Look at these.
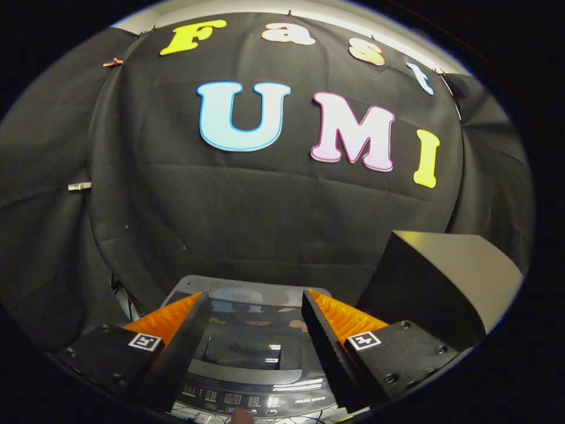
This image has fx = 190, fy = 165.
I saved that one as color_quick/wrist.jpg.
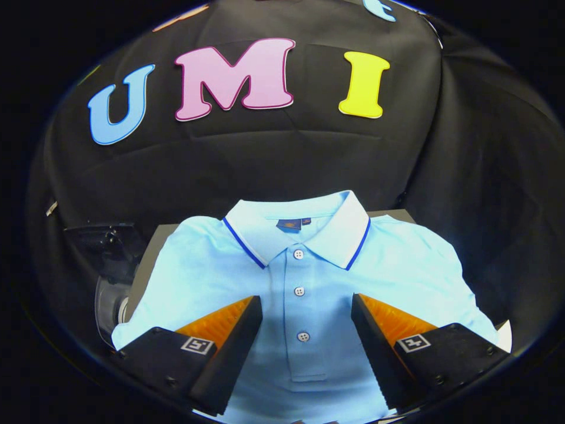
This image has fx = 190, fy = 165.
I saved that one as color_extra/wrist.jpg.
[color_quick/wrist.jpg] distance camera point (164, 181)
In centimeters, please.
About 69 centimetres.
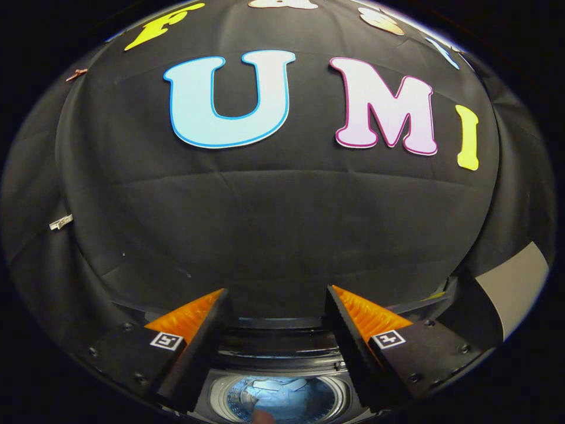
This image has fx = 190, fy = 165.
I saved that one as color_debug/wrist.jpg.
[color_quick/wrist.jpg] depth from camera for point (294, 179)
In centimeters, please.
Its depth is about 76 centimetres.
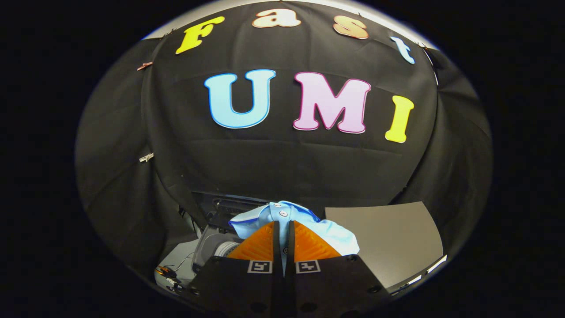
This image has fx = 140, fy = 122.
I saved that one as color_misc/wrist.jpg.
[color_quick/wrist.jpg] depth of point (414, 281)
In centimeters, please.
Maybe 26 centimetres.
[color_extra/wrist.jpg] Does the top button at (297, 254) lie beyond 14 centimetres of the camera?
yep
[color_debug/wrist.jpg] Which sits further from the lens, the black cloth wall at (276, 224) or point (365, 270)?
That would be point (365, 270).
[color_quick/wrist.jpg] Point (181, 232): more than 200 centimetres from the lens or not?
nope
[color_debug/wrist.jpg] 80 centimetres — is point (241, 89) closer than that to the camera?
yep
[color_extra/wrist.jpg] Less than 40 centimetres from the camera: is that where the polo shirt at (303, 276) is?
yep
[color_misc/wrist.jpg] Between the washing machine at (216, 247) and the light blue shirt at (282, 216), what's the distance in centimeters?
The distance is about 57 centimetres.
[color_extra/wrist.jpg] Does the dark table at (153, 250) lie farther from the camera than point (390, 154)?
nope
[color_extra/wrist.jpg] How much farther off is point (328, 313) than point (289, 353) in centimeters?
Close to 3 centimetres.
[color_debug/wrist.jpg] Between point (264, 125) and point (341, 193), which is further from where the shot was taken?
Point (341, 193) sits farther back.
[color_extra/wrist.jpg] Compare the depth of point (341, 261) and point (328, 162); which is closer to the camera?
That would be point (341, 261).
